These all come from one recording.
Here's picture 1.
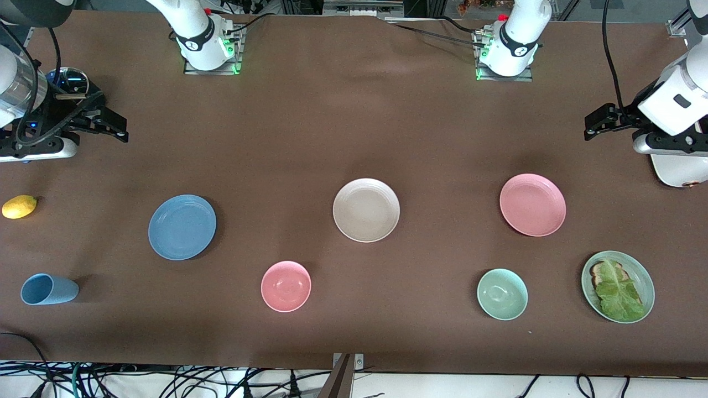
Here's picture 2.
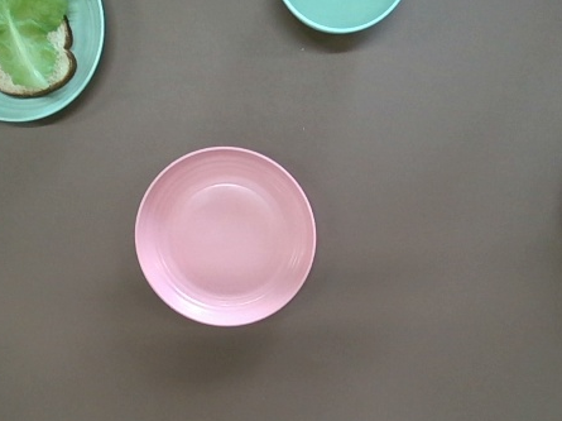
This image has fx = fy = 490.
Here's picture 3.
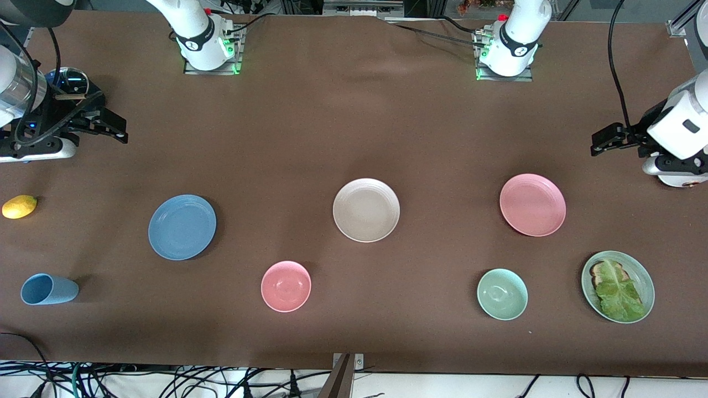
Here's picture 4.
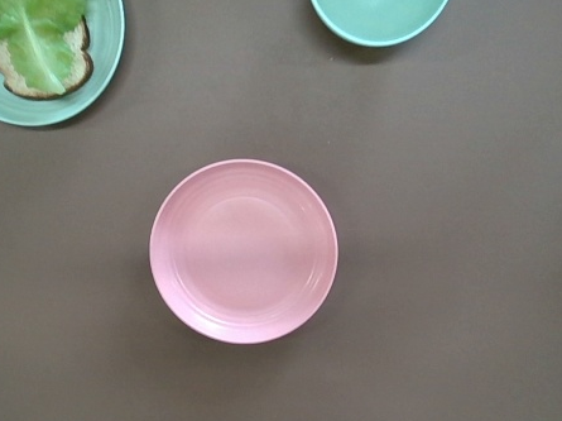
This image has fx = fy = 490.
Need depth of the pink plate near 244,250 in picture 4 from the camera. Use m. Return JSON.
{"result_m": 0.537}
